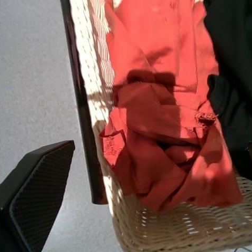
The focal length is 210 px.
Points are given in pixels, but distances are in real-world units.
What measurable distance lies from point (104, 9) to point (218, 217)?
25.9 centimetres

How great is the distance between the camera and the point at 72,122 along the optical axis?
572 mm

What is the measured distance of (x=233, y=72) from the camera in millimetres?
206

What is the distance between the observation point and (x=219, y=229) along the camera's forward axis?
0.728ft

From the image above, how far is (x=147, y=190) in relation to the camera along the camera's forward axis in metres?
0.208

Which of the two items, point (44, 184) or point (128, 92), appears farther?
point (128, 92)

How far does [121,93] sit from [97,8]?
0.278ft

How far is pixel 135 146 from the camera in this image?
0.654 ft

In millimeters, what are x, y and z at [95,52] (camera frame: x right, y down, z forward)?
(-28, -67, 190)

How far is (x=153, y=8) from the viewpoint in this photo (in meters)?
0.202

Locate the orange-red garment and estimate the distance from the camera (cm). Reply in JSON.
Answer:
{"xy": [165, 121], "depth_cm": 18.9}

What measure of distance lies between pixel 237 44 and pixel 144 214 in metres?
0.207

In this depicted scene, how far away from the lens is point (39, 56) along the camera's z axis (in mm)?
575

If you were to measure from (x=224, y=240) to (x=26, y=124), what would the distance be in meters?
0.548

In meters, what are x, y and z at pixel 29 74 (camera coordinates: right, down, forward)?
(-0.265, -0.141, 0.581)

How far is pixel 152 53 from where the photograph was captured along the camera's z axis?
8.11 inches

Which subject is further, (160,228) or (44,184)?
(160,228)
